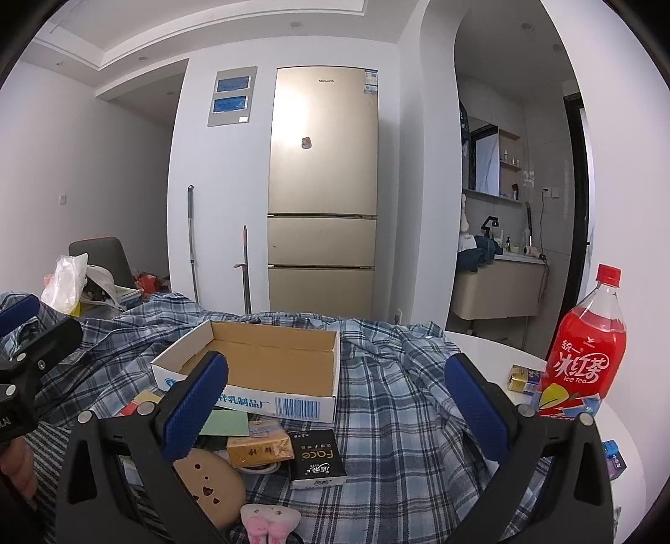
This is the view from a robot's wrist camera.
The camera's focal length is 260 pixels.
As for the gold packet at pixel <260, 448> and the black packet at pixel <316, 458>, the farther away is the black packet.
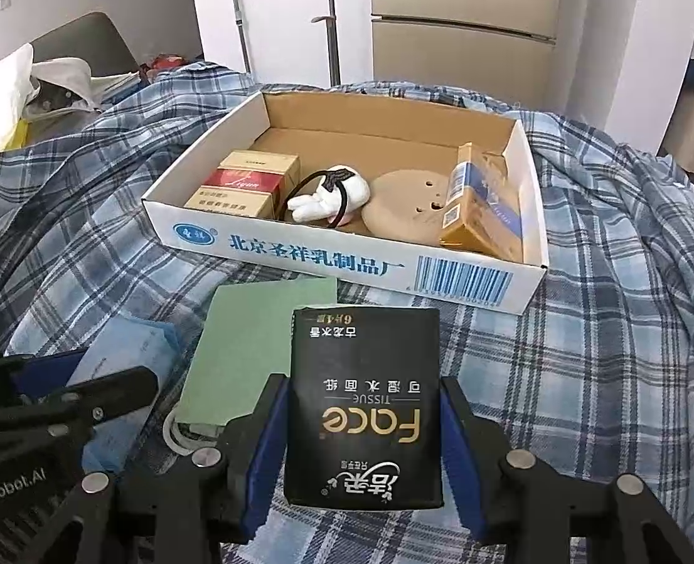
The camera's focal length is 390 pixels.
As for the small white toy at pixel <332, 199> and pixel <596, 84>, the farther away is pixel <596, 84>.
